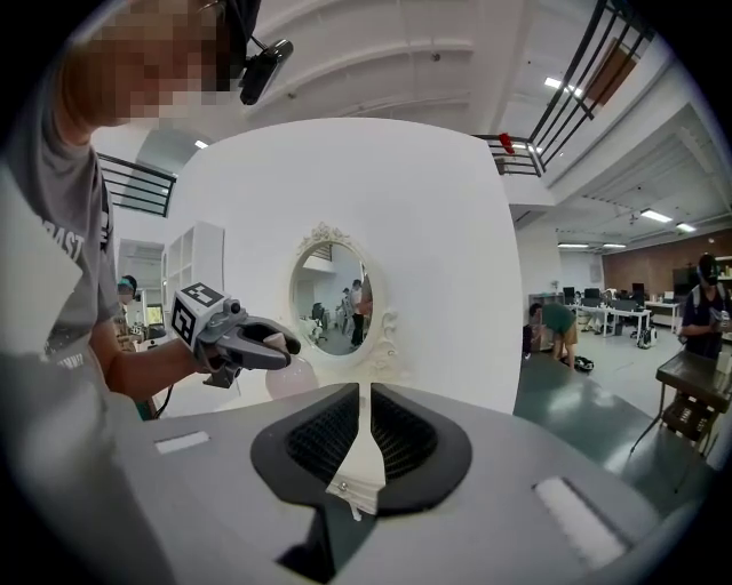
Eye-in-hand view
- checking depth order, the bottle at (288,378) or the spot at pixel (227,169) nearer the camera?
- the bottle at (288,378)
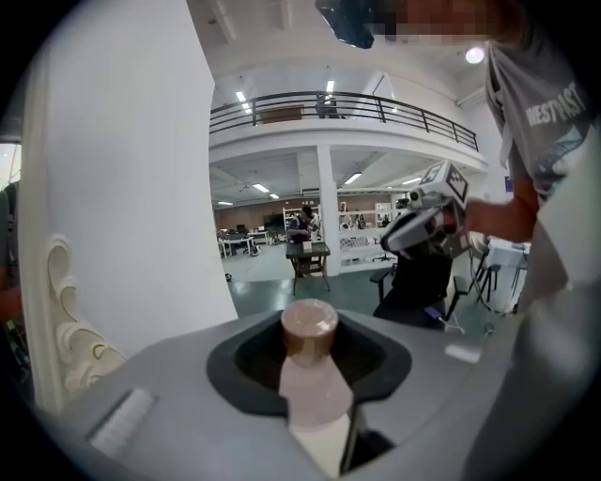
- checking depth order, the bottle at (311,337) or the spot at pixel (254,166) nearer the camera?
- the bottle at (311,337)
